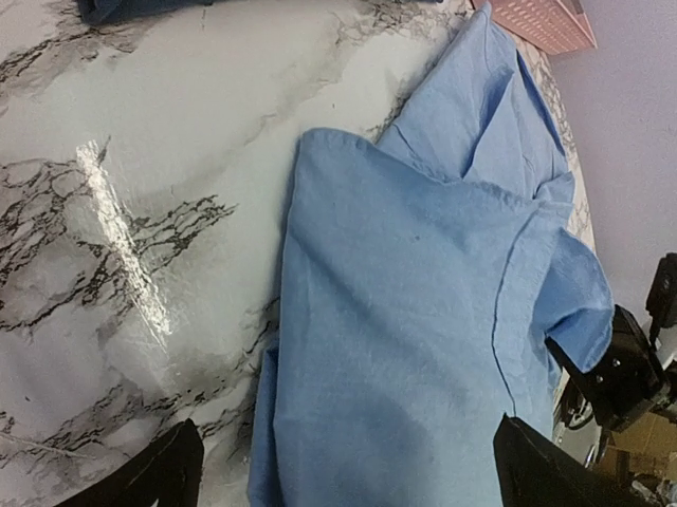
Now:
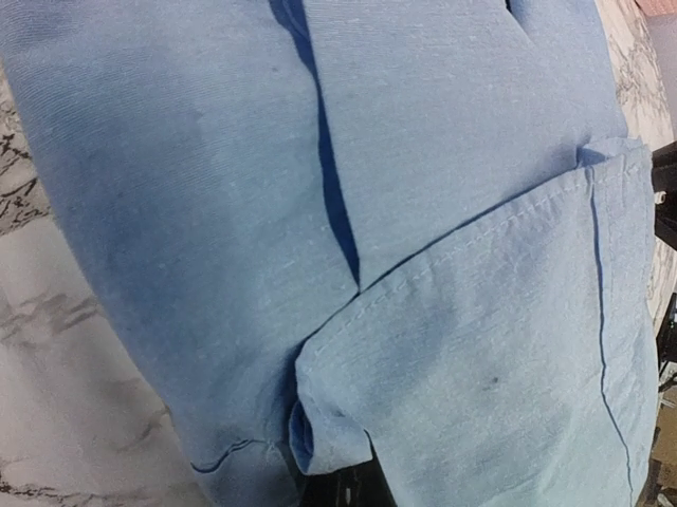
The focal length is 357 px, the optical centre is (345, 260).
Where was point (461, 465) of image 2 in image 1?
out of view
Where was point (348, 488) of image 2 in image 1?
on the gripper
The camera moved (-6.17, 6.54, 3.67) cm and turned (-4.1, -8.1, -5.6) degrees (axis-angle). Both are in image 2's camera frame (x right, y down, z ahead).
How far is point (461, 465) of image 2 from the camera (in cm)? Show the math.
In image 1: out of view, so can't triangulate
Estimated depth ≈ 11.4 cm
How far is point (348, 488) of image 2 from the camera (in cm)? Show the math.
In image 1: it moves with the camera, so can't triangulate
Estimated depth ≈ 6.5 cm
